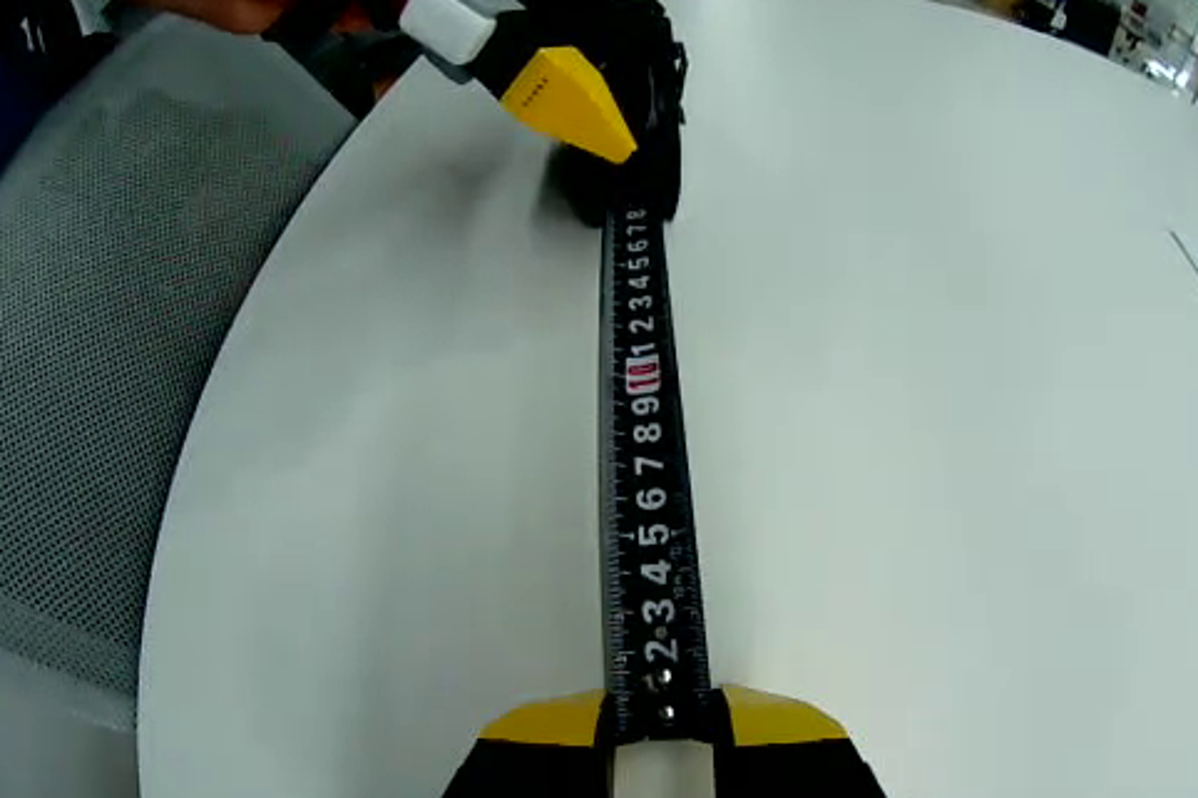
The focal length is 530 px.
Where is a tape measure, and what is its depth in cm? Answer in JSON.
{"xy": [659, 677], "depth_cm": 11.4}
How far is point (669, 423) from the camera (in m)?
0.152
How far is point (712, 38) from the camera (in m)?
0.313
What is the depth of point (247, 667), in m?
0.138
